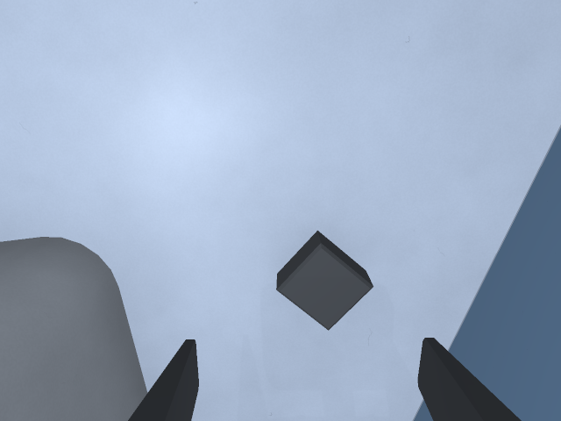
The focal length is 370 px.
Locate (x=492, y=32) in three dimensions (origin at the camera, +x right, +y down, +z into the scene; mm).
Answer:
(85, -71, 149)

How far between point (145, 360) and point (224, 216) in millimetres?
90

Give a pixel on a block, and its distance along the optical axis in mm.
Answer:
(323, 281), 159 mm

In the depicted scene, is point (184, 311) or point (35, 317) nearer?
point (35, 317)

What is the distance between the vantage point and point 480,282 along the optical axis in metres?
0.179

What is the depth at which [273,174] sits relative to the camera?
0.166 m

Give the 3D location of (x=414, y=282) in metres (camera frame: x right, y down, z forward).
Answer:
(0.064, 0.035, 0.180)

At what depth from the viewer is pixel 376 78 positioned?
0.155 meters

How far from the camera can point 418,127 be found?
0.160 meters

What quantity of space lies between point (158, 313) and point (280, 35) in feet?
0.463

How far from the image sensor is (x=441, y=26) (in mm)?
149

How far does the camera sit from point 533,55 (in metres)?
0.151

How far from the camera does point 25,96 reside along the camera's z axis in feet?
0.520

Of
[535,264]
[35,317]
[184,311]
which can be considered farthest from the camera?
[535,264]

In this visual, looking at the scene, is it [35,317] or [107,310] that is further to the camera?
[107,310]

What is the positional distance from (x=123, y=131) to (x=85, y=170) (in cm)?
2.6

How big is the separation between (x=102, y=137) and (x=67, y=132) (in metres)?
0.016

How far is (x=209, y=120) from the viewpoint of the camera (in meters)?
0.160
